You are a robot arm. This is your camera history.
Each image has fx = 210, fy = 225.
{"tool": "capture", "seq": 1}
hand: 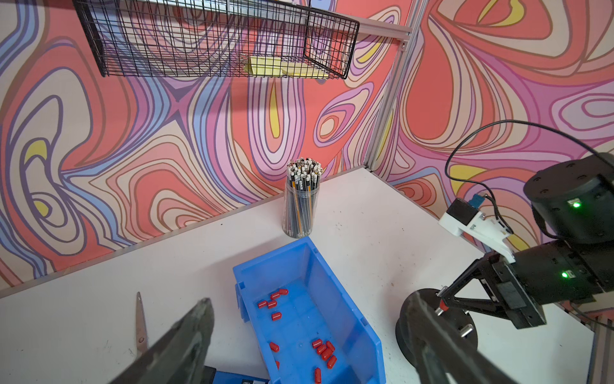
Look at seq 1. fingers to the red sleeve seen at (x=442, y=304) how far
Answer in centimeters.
about 35.3 centimeters
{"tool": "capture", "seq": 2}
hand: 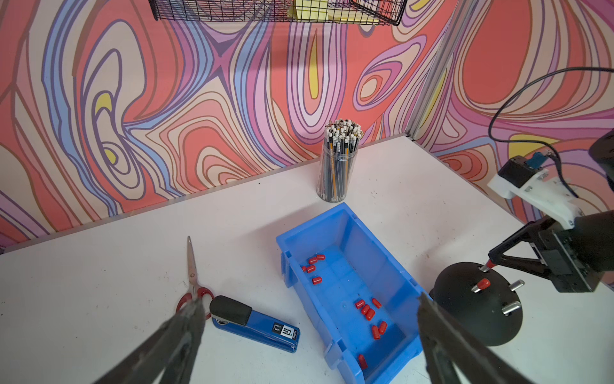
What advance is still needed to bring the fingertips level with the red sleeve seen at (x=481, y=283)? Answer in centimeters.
about 16.2 centimeters
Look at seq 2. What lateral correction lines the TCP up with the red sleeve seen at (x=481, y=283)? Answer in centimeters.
right 25.9 centimeters
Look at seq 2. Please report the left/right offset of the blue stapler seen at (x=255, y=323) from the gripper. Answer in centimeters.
left 8.1 centimeters
